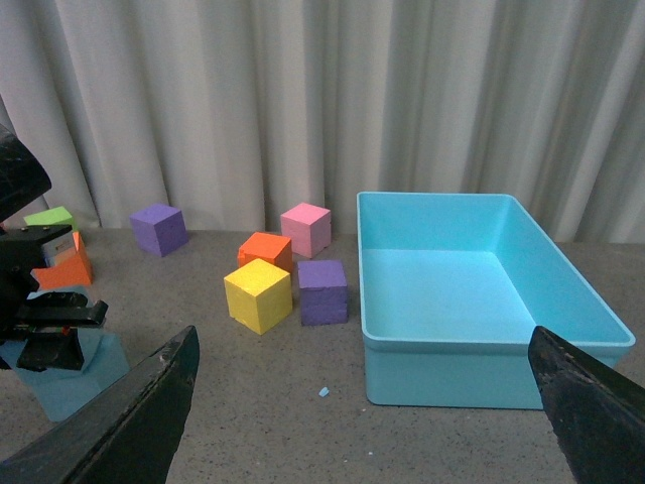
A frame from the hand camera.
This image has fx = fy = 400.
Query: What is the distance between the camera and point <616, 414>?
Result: 7.3 centimetres
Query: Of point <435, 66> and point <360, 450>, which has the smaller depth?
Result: point <360, 450>
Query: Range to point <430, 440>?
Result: 37.2 centimetres
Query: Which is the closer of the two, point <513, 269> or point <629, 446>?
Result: point <629, 446>
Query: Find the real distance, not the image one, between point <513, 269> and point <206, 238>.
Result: 50.2 centimetres
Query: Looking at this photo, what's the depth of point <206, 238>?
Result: 70.9 centimetres
